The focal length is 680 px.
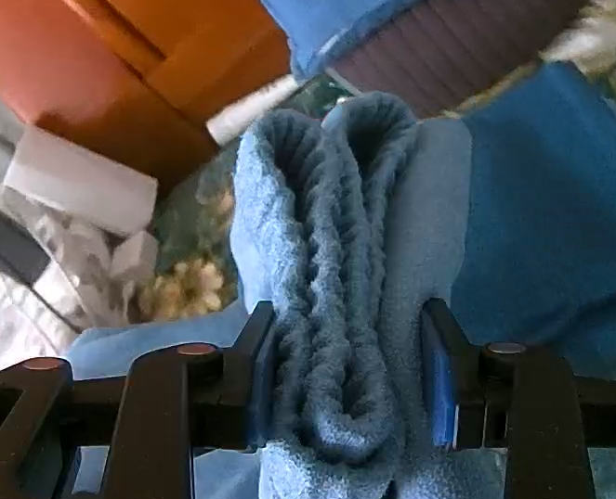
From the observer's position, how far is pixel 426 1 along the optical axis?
48.5 centimetres

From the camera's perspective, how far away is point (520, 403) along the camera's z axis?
0.082 metres

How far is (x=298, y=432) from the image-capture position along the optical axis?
0.112 m

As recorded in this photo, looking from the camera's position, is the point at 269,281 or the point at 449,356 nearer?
the point at 449,356

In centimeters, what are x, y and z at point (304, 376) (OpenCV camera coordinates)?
(-0.1, 2.1, 11.6)

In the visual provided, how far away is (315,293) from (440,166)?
49mm

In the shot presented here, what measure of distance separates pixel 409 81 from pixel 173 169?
32.2 cm

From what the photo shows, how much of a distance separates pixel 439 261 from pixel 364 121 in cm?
3.9

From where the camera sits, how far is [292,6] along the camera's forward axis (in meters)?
0.510

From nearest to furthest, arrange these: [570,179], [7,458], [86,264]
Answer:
1. [7,458]
2. [570,179]
3. [86,264]

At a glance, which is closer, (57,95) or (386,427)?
(386,427)

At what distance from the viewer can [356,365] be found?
4.65 inches

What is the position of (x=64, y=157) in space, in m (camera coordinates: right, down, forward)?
(-0.244, -0.087, 0.664)

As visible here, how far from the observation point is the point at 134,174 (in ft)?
2.306

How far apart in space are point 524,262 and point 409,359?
0.219 meters

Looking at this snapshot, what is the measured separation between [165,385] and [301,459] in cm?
3.1

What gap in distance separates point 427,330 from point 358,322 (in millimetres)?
13

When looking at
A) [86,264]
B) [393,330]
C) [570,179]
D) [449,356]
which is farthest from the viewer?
[86,264]

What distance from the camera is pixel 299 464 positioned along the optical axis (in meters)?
0.110

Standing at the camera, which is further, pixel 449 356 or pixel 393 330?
pixel 393 330

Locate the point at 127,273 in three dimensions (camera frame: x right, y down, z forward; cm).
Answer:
(-17.2, 2.5, 65.3)

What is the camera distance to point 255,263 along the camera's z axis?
5.67 inches

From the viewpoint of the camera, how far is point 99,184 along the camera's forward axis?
67.5cm
